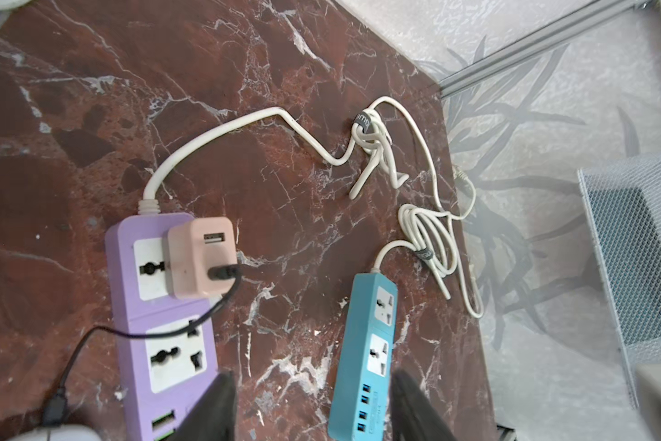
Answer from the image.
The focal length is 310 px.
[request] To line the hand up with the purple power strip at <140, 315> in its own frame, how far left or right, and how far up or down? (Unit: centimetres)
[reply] Move 10 cm left and 4 cm down.
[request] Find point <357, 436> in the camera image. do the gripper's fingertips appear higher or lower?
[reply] In the camera image, the gripper's fingertips appear higher than point <357, 436>.
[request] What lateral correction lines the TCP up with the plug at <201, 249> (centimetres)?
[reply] Roughly 6 cm left for the plug at <201, 249>.
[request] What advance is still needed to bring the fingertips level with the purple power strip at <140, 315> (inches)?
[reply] Around 3 in forward.
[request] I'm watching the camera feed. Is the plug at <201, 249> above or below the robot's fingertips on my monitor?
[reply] In the photo, the plug at <201, 249> is above the robot's fingertips.
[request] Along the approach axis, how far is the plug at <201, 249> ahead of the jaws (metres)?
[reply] 0.08 m.
